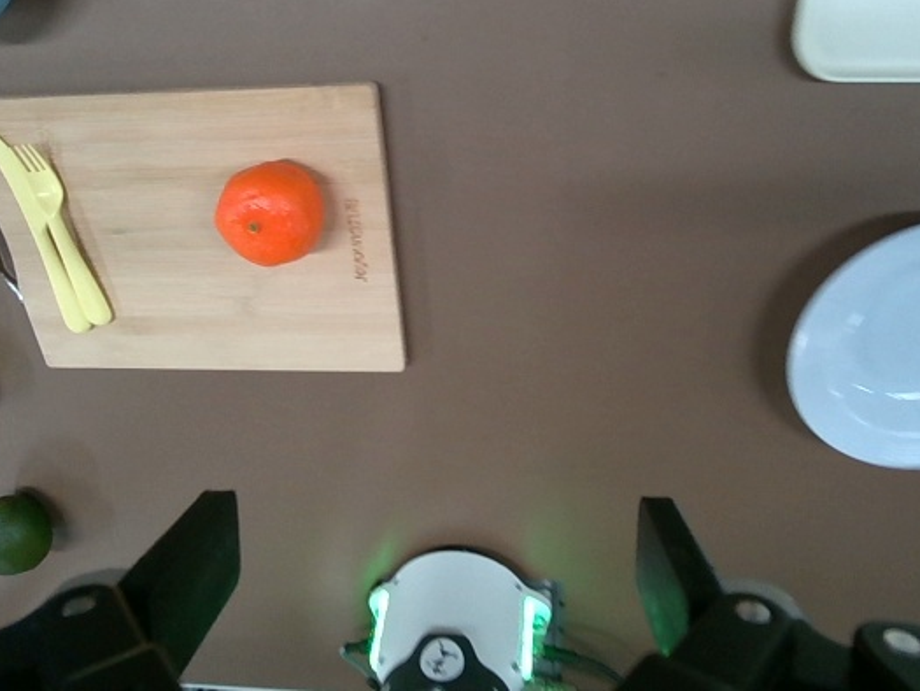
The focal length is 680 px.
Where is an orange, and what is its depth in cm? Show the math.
Pixel: (272, 204)
Edge pixels: (216, 213), (323, 213)
Size in pixels = 323 − 216 = 107 px
Physical size ≈ 7.3 cm
Distance from the camera = focal length × physical size / size in pixels = 680 × 7.3 / 107 = 46.4 cm
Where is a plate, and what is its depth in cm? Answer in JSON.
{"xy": [915, 344], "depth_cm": 53.8}
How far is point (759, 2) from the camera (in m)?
0.45
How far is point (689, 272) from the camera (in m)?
0.54
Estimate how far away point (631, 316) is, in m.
0.56
